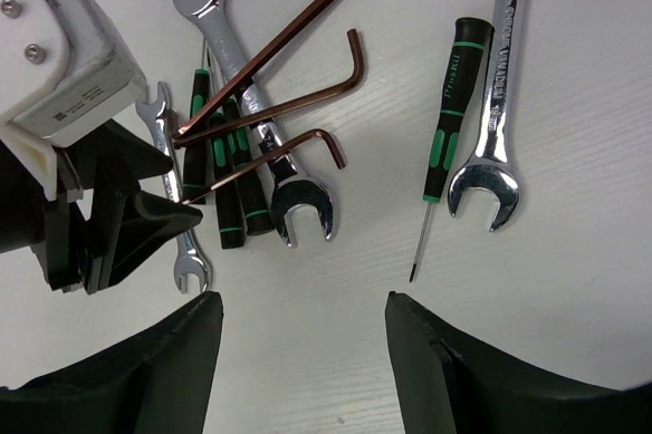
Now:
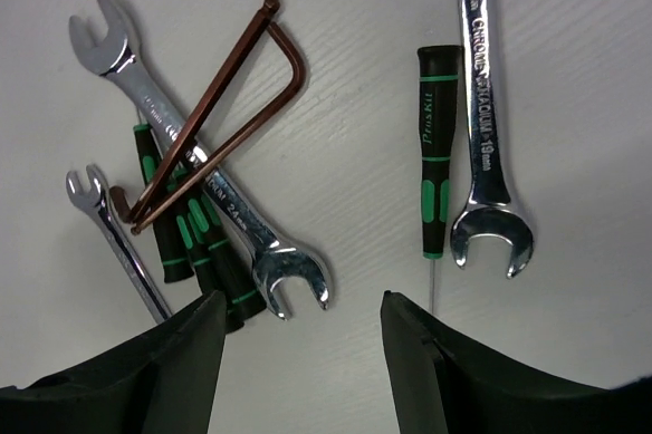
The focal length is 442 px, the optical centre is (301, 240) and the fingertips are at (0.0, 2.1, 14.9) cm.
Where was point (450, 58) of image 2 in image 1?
[481, 30]
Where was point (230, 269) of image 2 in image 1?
[249, 187]
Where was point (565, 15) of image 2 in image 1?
[580, 14]
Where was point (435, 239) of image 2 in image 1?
[437, 183]
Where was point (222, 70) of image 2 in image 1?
[287, 29]
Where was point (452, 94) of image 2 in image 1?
[476, 60]
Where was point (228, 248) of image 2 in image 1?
[251, 170]
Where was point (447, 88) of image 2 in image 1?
[473, 53]
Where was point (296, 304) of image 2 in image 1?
[303, 231]
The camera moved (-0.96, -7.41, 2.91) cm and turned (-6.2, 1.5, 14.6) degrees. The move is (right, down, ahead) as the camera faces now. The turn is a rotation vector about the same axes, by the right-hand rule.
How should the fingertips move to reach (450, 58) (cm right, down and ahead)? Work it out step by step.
Match in image 1: (481, 30)
Lens distortion: small
Without the rotation = (481, 30) rotated by (6.2, -1.5, -14.6) degrees = (411, -70)
Parallax in y = -70 − 58 = -128 px
Pixels from centre = -70 − 240 = -310 px
Depth = (focal length × move down − pixels from centre × move ahead) / parallax = (442 × (-7.41) − (-310) × 2.91) / (-128) = (-3275.22 − (-902.1)) / (-128) = -2373.12 / (-128) = 18.5 cm
Right of the camera = (x − centre x) × depth / focal length = (450 − 301) × 18.5 / 442 = 6.2 cm
Down from the camera = (y − centre y) × depth / focal length = (58 − 240) × 18.5 / 442 = -7.6 cm
Offset = (right, down, depth) − fingertips = (6.2, -7.6, 18.5) − (0.0, 2.1, 14.9) = (6.2, -9.7, 3.6) cm
Between the fingers? no
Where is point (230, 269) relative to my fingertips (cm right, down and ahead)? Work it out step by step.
Match in image 1: (249, 187)
Lens distortion: small
Without the rotation = (249, 187) rotated by (6.2, -1.5, -14.6) degrees = (218, 155)
Parallax in y = 155 − 269 = -114 px
Pixels from centre = 155 − 240 = -85 px
Depth = (focal length × move down − pixels from centre × move ahead) / parallax = (442 × (-7.41) − (-85) × 2.91) / (-114) = (-3275.22 − (-247.35)) / (-114) = -3027.87 / (-114) = 26.6 cm
Right of the camera = (x − centre x) × depth / focal length = (230 − 301) × 26.6 / 442 = -4.3 cm
Down from the camera = (y − centre y) × depth / focal length = (269 − 240) × 26.6 / 442 = 1.7 cm
Offset = (right, down, depth) − fingertips = (-4.3, 1.7, 26.6) − (0.0, 2.1, 14.9) = (-4.3, -0.4, 11.7) cm
Between the fingers? no
